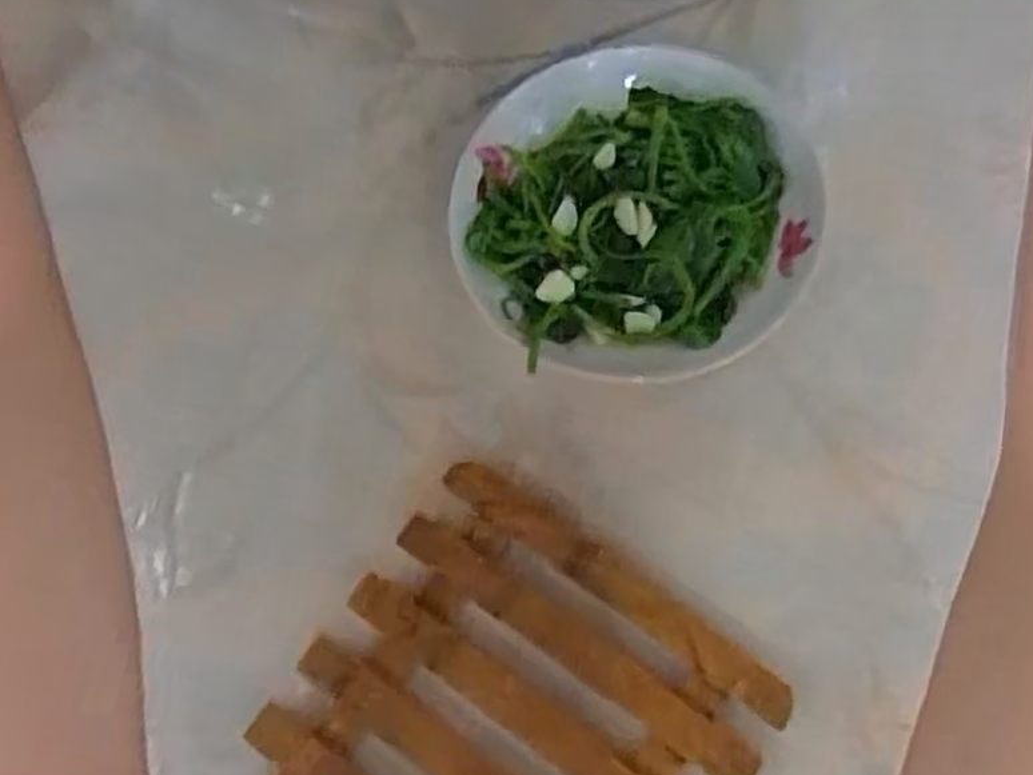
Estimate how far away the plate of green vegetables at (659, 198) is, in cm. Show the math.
Endpoints: (448, 214), (823, 214)
True size ≈ 17.7 cm
Size in pixels = 823 - 448 = 375 px
Focal length ≈ 940 px
Depth = focal length * true size / size in pixels = 940 * 17.7 / 375 = 44.4 cm
